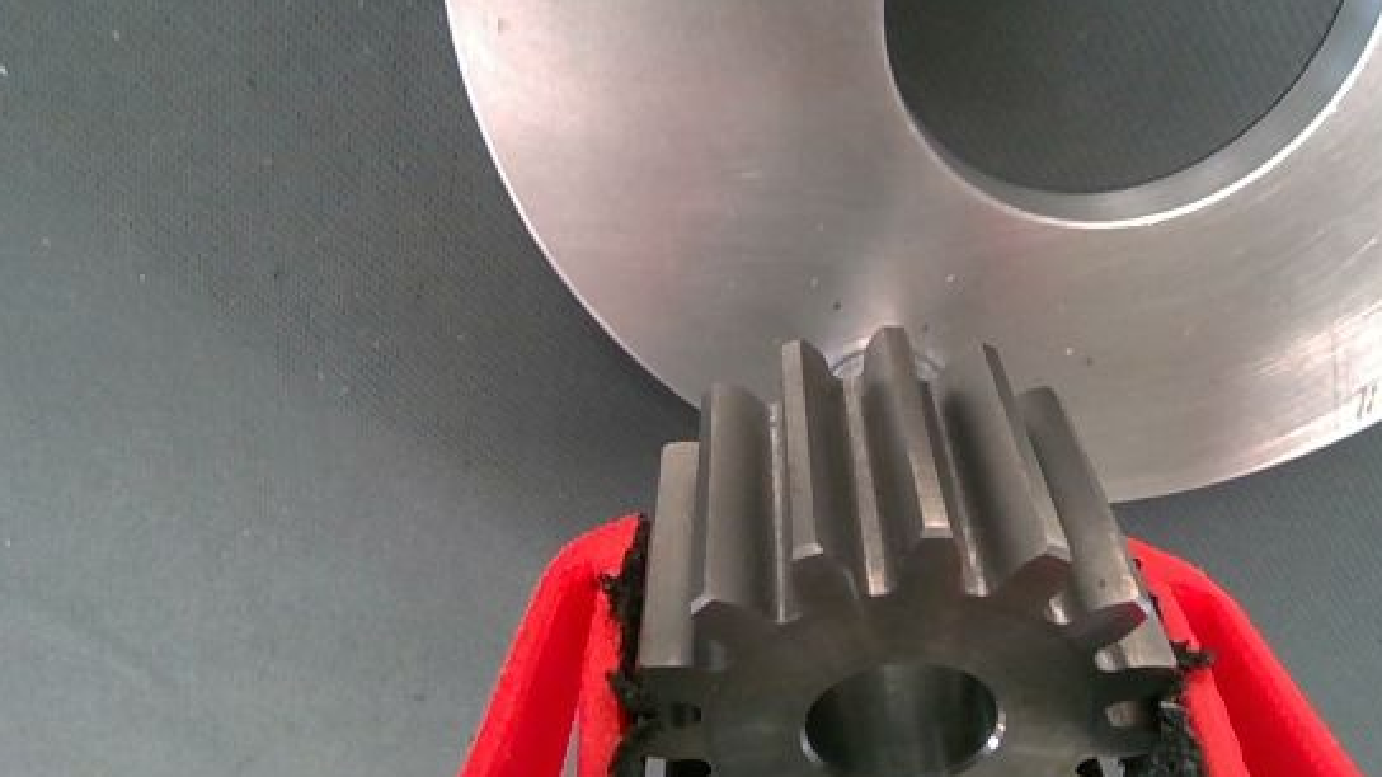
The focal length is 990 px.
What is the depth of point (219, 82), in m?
0.108
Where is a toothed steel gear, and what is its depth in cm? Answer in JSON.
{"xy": [900, 638], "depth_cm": 7.4}
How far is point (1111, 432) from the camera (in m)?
0.125
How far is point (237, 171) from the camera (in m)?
0.114
